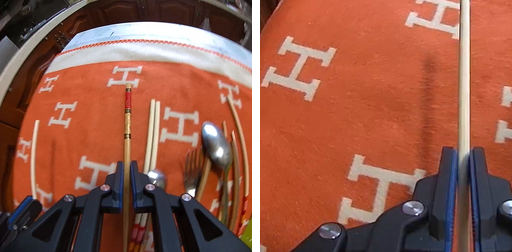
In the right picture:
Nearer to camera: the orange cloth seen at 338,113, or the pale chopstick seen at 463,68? Between the pale chopstick seen at 463,68 and the orange cloth seen at 338,113, the nearer to the camera turns out to be the pale chopstick.
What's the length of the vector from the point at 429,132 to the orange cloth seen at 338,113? distance from the point at 429,132 to the orange cloth seen at 338,113 is roughly 62 mm
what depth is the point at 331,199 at The point at 331,199 has a depth from the camera of 167 mm.
